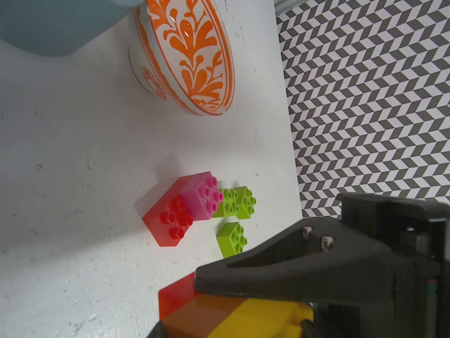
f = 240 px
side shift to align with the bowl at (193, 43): left: 30 mm
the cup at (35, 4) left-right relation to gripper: left
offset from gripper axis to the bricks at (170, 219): left: 45 mm, then down: 26 mm
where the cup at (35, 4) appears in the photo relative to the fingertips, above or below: above
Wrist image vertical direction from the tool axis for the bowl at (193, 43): up
